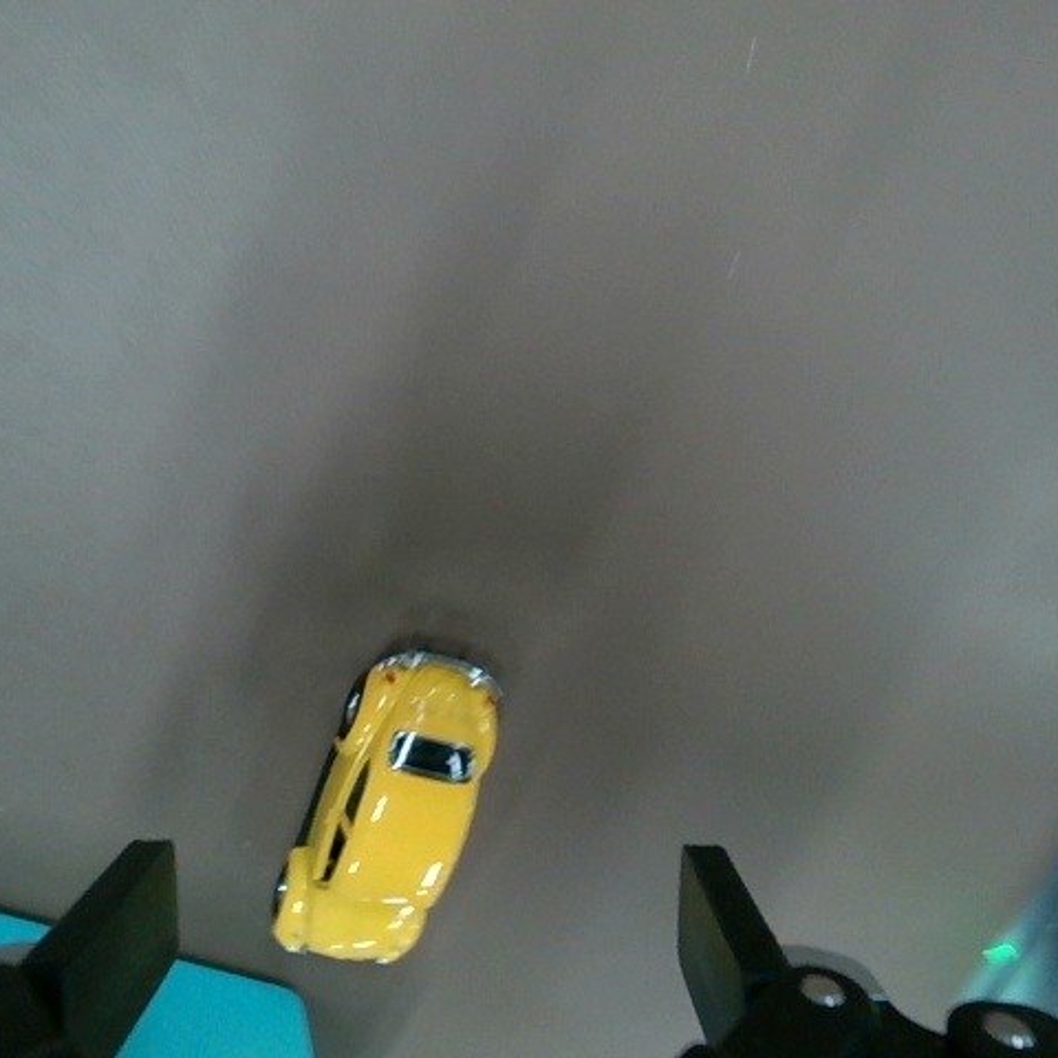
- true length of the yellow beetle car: 0.093 m
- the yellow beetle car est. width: 0.046 m
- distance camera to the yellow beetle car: 0.236 m
